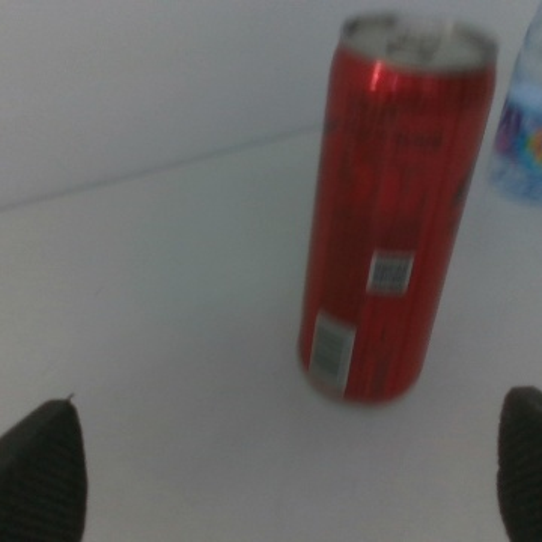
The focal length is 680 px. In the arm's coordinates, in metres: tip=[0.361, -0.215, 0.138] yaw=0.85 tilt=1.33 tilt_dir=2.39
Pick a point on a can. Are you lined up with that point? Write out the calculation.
Can: at (395, 211)
Where the gripper would land if lowered vertically: below the picture
Offset right in the picture ≈ 0.044 m
Offset up in the picture ≈ 0.127 m
Picture right, in the arm's axes = (cos(yaw), sin(yaw)) = (cos(0.85), sin(0.85)) = (0.660, 0.751)
Picture up, in the arm's axes = (-sin(yaw), cos(yaw)) = (-0.751, 0.660)
Move = offset right * picture right + offset up * picture up = 0.044 * (0.660, 0.751) + 0.127 * (-0.751, 0.660) = (-0.066, 0.117) m
Target = tip + move = (0.361, -0.215) + (-0.066, 0.117) = (0.295, -0.098) m
Distance to move = sqrt((-0.066)^2 + 0.117^2) = 0.134 m
Lined up (within 0.02 m)? 0.134 >= 0.02, so no
